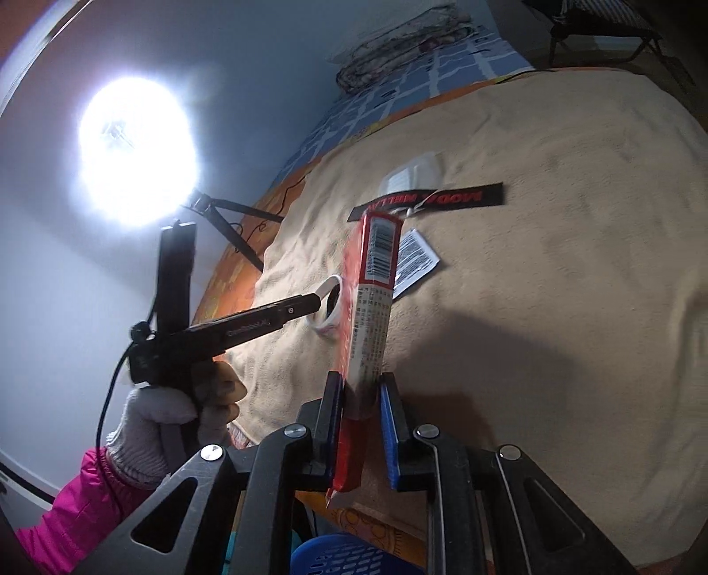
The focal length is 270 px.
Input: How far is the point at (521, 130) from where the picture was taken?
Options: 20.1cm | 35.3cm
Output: 20.1cm
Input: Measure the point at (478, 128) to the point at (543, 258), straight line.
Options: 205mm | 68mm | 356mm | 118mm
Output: 205mm
